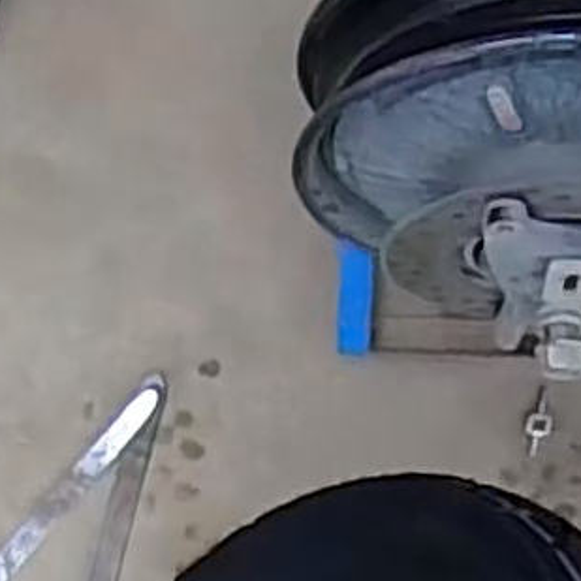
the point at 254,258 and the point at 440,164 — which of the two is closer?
the point at 440,164

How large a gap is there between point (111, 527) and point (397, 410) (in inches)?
9.64

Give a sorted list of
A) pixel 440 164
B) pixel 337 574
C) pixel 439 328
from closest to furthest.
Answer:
1. pixel 337 574
2. pixel 440 164
3. pixel 439 328

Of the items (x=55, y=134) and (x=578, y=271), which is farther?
(x=55, y=134)

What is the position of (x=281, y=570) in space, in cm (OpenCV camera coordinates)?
(-0.4, 13.2, 57.9)

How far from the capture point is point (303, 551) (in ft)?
1.879

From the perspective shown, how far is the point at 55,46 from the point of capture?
910 mm

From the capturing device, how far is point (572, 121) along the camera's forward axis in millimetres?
574

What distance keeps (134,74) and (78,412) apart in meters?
0.260

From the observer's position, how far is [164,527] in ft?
3.200

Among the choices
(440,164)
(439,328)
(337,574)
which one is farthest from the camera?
(439,328)

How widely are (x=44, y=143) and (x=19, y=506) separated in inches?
11.21

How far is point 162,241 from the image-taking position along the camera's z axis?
0.930 m

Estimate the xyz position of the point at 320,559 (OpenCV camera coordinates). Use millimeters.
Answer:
(14, 123, 563)

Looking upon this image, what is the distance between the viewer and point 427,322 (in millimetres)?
919

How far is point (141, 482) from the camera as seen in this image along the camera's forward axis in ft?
3.170

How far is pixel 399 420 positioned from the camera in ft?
3.086

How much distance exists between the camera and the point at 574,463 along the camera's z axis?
933 millimetres

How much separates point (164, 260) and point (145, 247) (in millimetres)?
17

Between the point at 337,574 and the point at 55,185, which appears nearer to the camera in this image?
the point at 337,574

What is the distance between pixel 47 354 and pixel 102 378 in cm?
4.5

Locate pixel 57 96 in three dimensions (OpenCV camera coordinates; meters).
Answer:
(-0.171, -0.142, 0.918)

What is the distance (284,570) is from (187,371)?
39.0 centimetres
